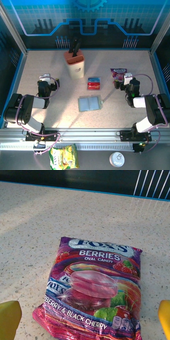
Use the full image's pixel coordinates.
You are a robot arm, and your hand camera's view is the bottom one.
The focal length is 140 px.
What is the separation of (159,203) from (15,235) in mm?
359

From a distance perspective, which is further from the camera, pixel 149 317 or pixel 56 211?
pixel 56 211

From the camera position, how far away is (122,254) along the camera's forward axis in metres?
0.184

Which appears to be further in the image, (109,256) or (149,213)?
(149,213)

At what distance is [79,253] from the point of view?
0.184m

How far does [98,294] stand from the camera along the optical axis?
13.7cm

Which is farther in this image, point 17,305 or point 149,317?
point 149,317

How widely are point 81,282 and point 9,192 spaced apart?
0.370 metres

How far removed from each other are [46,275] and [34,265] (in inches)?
1.11

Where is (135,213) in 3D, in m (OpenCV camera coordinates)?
(0.120, -0.100, 0.328)

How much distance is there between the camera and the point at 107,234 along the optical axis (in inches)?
10.62

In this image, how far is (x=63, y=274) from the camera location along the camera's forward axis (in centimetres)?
15.6

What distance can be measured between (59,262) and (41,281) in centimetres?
4.5

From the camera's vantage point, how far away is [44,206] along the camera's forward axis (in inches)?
13.18

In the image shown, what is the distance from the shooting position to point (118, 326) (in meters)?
0.127

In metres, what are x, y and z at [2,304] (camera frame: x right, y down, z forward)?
(-0.050, 0.030, 0.084)

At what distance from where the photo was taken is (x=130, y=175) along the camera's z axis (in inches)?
14.96
